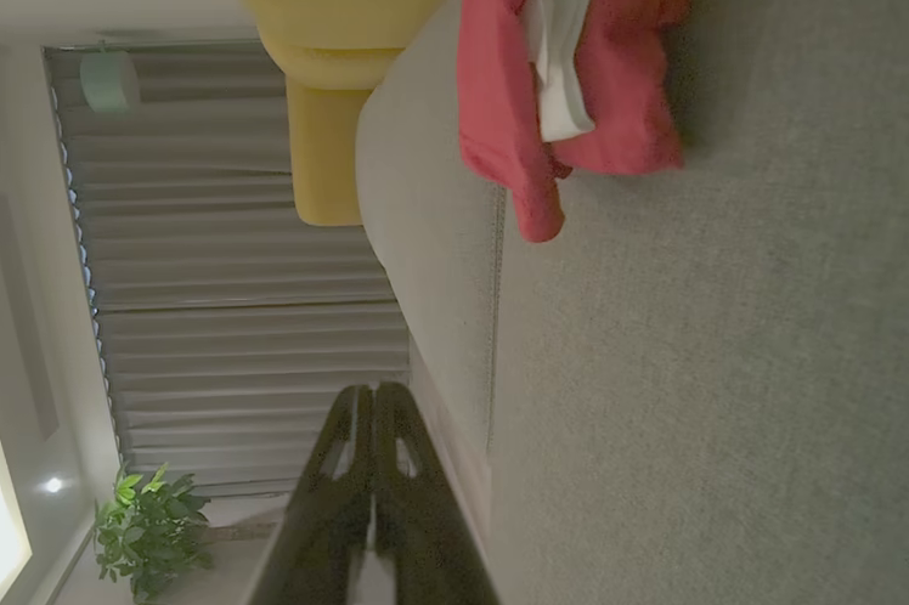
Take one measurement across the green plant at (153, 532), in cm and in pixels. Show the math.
Actual span ~ 74.7 cm
Edge pixels: (100, 577), (198, 495)
Span in pixels = sqrt((198 - 100)**2 + (577 - 495)**2) = 128 px
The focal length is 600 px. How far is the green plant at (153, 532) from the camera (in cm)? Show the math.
Distance from the camera = focal length * actual span / span in pixels = 600 * 74.7 / 128 = 350.2 cm
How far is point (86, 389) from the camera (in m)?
3.90
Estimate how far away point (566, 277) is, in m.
0.28
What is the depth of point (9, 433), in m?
3.33
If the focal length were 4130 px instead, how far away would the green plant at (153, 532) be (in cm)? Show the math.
Distance from the camera = focal length * actual span / span in pixels = 4130 * 74.7 / 128 = 2410.2 cm
